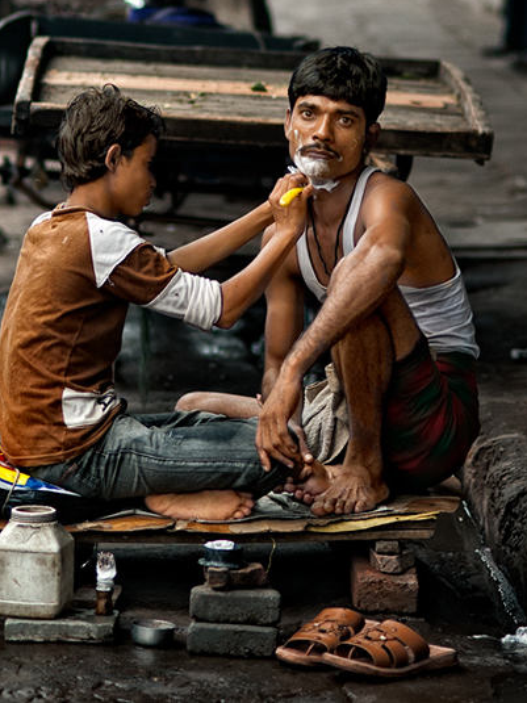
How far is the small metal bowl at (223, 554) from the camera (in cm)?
697.7
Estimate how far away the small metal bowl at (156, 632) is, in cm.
687.5
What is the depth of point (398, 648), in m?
6.63
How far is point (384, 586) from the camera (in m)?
7.26
